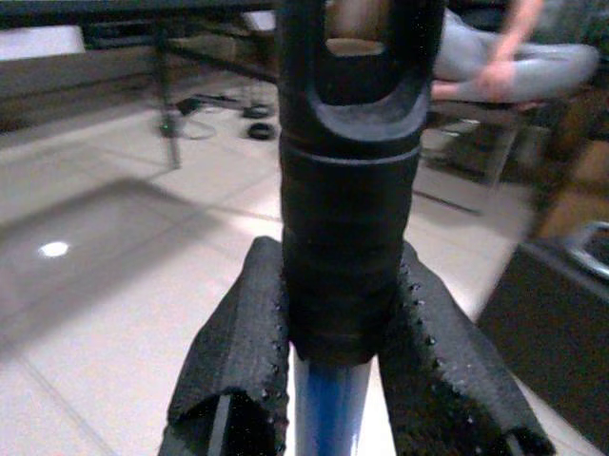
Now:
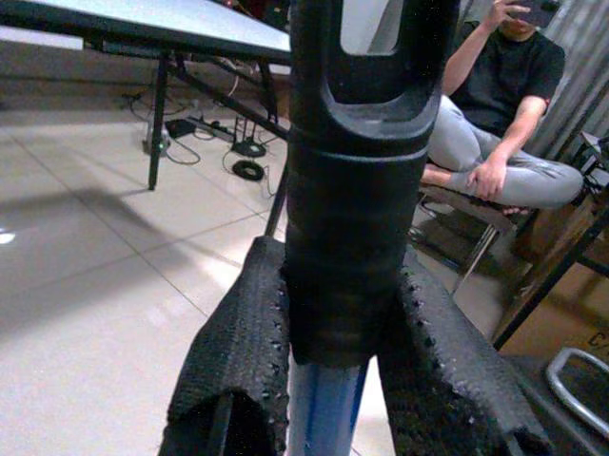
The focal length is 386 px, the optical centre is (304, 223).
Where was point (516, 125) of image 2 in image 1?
[518, 17]
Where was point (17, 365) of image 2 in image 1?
[99, 330]
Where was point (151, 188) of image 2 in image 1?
[175, 167]
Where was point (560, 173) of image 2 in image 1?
[572, 54]
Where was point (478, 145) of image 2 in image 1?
[482, 48]
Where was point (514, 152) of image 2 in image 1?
[520, 45]
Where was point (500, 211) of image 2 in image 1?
[515, 110]
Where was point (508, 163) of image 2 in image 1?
[515, 59]
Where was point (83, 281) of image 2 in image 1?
[134, 257]
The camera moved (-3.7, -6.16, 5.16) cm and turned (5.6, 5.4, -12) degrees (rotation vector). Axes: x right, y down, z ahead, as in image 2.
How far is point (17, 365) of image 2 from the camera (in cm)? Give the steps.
Match in image 1: (99, 330)
Lens distortion: small
Corrected for the turn = (99, 330) rotated by (-5.6, -5.4, 12) degrees = (19, 326)
Shift in y = 326 - 365 = -39 px
Pixels from centre = 326 - 223 = 103 px
Depth = (focal length × move down - pixels from centre × move ahead) / shift = (386 × (-6.16) - 103 × 5.16) / (-39) = (-2377.76 - 531.48) / (-39) = -2909.24 / (-39) = 74.6 cm
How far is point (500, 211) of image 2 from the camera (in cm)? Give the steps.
Match in image 1: (515, 110)
Lens distortion: small
Corrected for the turn = (515, 110) rotated by (-5.6, -5.4, 12) degrees = (481, 193)
Shift in x = 481 - 500 = -19 px
Pixels from centre = 481 - 304 = 177 px
Depth = (focal length × move right - pixels from centre × move ahead) / shift = (386 × (-3.7) - 177 × 5.16) / (-19) = (-1428.2 - 913.32) / (-19) = -2341.52 / (-19) = 123.2 cm
